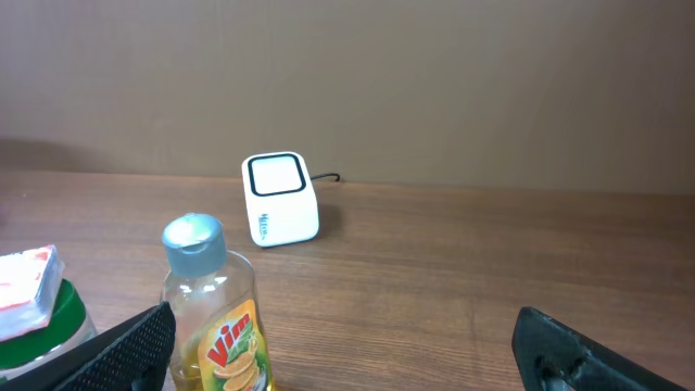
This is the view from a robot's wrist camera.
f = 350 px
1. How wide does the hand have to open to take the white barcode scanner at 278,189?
approximately 8.7 centimetres
